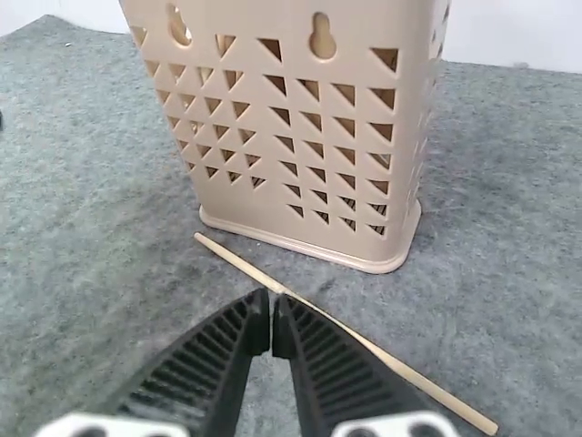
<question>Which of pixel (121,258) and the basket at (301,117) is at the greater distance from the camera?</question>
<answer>pixel (121,258)</answer>
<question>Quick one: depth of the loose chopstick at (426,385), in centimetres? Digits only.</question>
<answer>19</answer>
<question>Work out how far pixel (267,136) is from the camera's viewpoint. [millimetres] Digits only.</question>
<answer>204</answer>
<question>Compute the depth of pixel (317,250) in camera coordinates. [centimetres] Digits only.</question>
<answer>24</answer>
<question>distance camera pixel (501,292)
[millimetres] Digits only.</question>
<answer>214</answer>
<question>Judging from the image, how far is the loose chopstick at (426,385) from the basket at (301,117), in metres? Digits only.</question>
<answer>0.13</answer>
